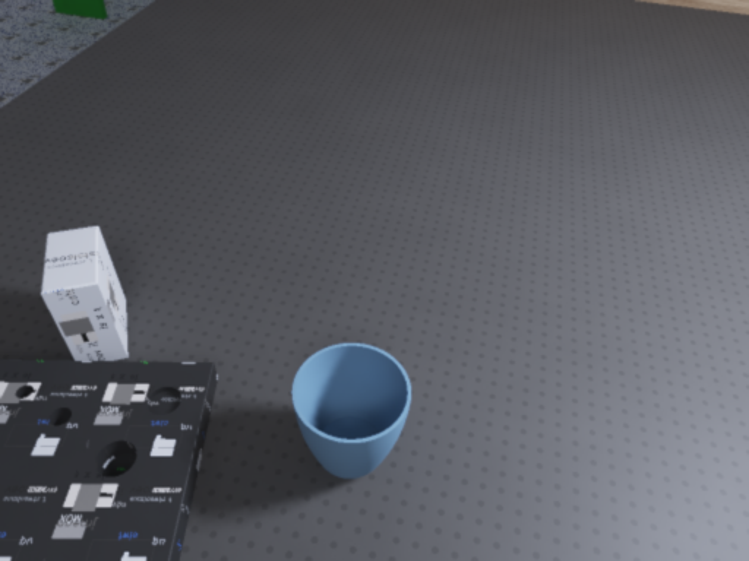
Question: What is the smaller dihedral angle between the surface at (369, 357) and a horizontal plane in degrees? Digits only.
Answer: 86

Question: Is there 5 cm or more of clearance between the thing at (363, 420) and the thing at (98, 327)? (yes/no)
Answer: yes

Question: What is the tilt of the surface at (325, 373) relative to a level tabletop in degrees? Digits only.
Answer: 83

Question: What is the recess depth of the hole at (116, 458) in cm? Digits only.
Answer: 1

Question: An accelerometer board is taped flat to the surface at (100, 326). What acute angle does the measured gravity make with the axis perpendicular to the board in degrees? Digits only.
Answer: 90

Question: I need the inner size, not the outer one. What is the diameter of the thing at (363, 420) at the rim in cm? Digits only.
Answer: 5

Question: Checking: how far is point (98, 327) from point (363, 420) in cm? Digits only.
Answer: 14

